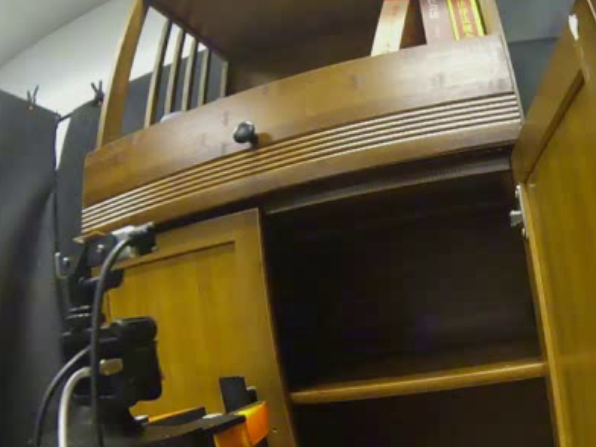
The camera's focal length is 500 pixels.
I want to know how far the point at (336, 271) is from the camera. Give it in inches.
36 in

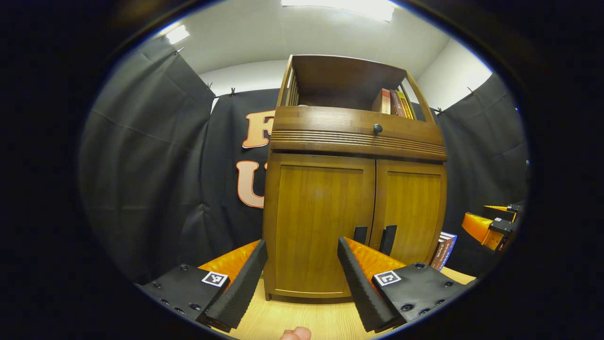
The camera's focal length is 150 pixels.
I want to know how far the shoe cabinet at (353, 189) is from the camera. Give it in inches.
4 in

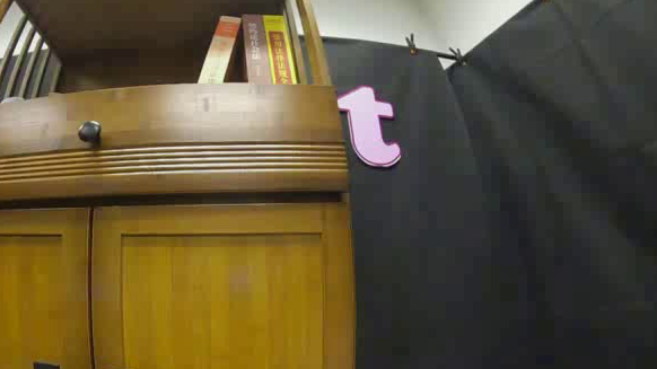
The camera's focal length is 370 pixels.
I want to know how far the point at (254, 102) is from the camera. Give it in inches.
17 in

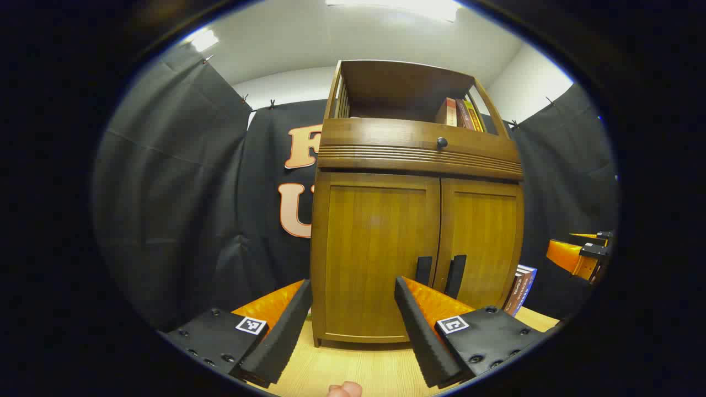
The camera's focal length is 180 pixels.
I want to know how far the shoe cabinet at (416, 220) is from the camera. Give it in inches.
4 in

